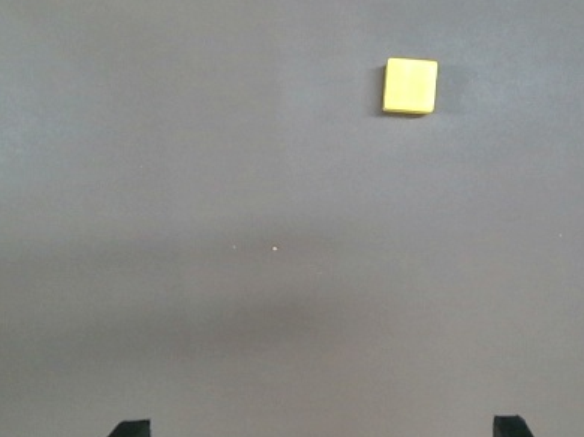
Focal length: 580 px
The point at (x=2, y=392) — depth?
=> Maybe 0.711 m.
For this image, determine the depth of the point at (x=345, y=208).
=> It's about 0.629 m away.
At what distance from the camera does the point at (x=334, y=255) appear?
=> Around 0.638 m.
